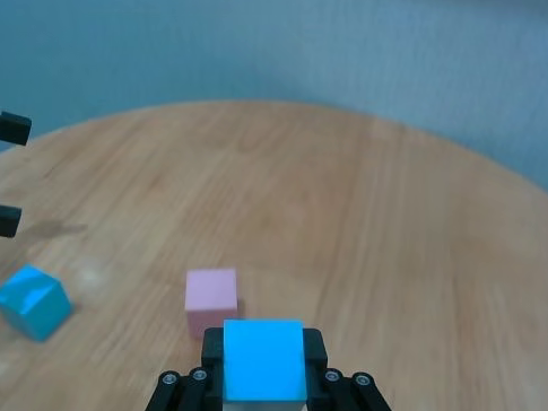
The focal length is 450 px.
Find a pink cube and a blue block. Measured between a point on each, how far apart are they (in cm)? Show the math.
Pink cube: pixel (211, 291), depth ≈ 26.3 cm
Blue block: pixel (33, 302), depth ≈ 26.3 cm
Gap across the image ≈ 10.6 cm
Depth gap = 26.3 - 26.3 = 0.0 cm
Distance = sqrt(gap across the image^2 + depth gap^2) = sqrt(10.6^2 + 0.0^2) = 10.6 cm
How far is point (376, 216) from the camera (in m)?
0.350
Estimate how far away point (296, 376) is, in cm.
14.7
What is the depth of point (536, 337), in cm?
26.4
